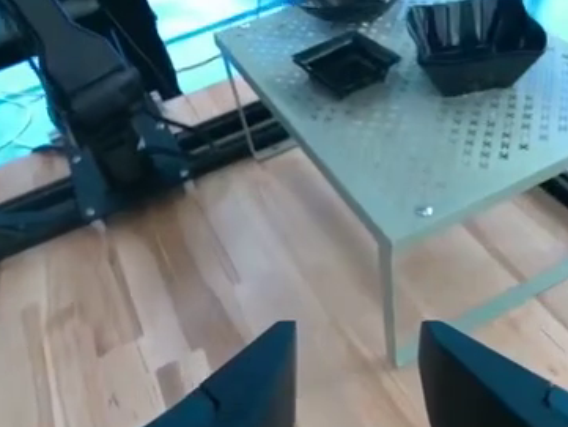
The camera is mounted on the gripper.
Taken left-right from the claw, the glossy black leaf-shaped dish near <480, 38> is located 0.111 m to the right.
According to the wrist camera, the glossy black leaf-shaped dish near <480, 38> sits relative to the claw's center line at 0.071 m up.
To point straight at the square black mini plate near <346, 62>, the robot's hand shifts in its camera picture up.
